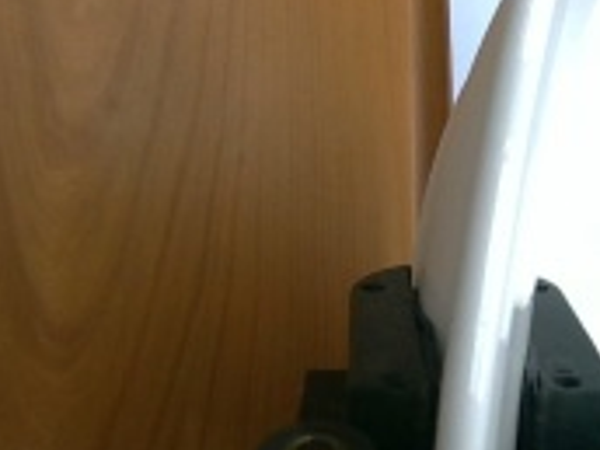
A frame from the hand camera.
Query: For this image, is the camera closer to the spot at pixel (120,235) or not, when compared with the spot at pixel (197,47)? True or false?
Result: true
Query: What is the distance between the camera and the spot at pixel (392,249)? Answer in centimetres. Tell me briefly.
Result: The spot at pixel (392,249) has a depth from the camera of 26.4cm.
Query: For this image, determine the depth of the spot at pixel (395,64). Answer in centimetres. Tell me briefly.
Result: In camera coordinates, the spot at pixel (395,64) has a depth of 28.8cm.
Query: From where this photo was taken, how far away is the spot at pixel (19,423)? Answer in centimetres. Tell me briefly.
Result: The camera is separated from the spot at pixel (19,423) by 16.6cm.
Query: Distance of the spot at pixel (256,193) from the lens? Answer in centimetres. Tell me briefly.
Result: The z-distance from the camera to the spot at pixel (256,193) is 22.6cm.
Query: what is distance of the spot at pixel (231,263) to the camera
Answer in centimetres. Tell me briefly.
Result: In this image, the depth of the spot at pixel (231,263) is roughly 21.5cm.
